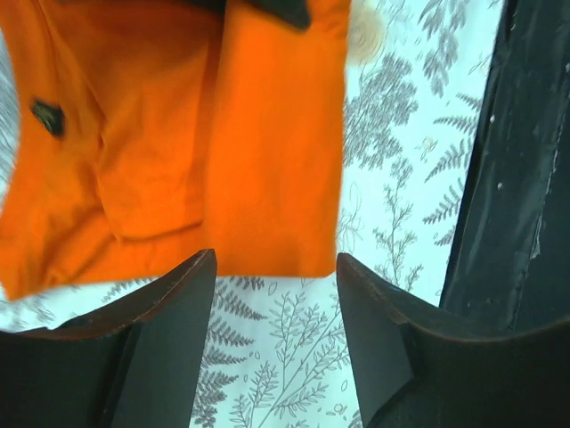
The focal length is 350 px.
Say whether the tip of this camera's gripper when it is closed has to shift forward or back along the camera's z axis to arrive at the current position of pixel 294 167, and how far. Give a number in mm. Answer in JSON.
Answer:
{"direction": "forward", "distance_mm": 34}

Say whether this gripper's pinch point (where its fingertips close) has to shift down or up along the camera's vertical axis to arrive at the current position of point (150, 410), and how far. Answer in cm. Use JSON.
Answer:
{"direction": "down", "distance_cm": 2.5}

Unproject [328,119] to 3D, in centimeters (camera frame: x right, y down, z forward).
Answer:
(2.8, -5.4, 19.2)

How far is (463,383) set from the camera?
53 mm

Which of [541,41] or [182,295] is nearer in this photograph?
[182,295]

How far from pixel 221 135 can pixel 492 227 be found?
222 mm

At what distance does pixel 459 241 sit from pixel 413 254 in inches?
1.56

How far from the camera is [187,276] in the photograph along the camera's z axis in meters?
0.109

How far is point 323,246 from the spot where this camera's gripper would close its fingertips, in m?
0.051

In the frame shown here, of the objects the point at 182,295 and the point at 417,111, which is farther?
the point at 417,111

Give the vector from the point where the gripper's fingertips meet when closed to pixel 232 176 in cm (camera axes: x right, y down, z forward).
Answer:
(-2.1, -3.8, 2.2)

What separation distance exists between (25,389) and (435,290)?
0.867 ft

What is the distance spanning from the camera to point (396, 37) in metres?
0.242

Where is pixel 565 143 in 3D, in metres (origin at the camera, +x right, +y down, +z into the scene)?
(0.230, -0.059, 0.276)

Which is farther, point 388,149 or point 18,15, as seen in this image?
point 388,149

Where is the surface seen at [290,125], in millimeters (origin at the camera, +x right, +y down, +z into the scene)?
(7, -48, 182)

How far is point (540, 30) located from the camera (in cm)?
26.9

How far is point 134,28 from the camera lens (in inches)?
7.70

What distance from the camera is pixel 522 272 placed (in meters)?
0.275

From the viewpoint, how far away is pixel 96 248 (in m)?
0.192

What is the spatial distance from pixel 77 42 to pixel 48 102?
0.037 metres

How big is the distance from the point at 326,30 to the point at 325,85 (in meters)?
0.034

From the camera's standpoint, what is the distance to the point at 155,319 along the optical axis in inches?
3.12

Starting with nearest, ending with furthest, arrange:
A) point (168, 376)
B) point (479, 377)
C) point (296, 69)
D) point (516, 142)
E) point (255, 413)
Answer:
1. point (479, 377)
2. point (168, 376)
3. point (296, 69)
4. point (255, 413)
5. point (516, 142)

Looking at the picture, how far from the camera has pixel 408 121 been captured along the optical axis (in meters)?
0.247

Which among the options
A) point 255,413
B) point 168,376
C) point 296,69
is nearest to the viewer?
point 168,376

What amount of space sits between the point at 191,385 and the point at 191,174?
0.418ft
